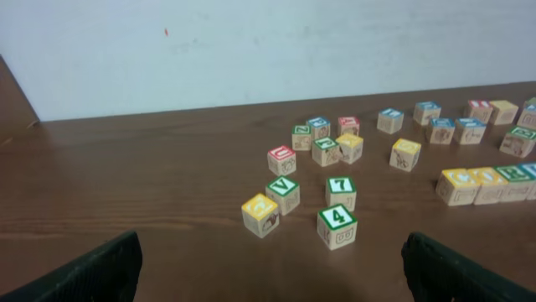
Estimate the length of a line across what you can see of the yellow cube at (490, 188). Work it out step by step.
True size ~ 4.1 cm
Edges: (486, 167), (493, 203)
Size in pixels = sqrt((493 - 486)**2 + (203 - 167)**2) = 37 px
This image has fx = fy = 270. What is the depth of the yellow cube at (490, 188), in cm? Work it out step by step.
Depth = focal length * true size / size in pixels = 270 * 4.1 / 37 = 29.9 cm
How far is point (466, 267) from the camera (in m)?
0.066
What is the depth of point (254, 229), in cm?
30.1
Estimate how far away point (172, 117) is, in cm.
59.0
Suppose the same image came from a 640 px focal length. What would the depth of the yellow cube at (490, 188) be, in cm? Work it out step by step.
Depth = focal length * true size / size in pixels = 640 * 4.1 / 37 = 70.9 cm
